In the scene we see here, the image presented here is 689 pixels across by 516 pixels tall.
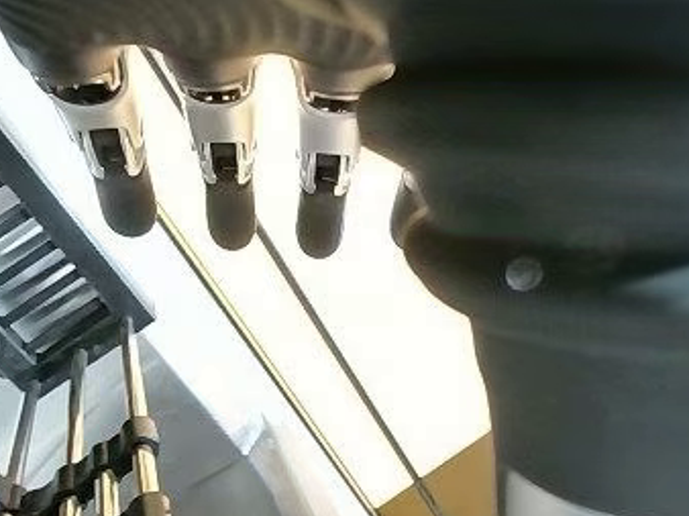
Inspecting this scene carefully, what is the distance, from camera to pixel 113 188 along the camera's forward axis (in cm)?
17.0

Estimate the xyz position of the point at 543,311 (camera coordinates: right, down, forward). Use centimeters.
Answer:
(1.8, 0.5, 6.1)

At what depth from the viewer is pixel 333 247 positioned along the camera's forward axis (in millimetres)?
201

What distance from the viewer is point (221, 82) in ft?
0.468

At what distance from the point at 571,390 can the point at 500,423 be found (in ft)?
0.037

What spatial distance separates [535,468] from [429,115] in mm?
39

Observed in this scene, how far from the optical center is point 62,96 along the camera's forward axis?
0.427ft

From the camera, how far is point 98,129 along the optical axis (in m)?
0.144

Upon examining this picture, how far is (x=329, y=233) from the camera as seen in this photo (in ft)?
0.635

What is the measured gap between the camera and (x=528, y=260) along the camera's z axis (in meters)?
0.061

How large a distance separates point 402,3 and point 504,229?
21 millimetres

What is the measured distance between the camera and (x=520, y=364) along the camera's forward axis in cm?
6.5

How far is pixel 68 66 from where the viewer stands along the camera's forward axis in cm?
10.8

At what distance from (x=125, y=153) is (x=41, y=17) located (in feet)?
0.226

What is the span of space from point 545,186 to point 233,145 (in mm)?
127

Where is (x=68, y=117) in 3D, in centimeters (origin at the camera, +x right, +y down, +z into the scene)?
(-6.0, -3.0, 14.0)

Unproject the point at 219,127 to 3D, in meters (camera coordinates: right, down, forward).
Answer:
(-0.032, -0.032, 0.165)
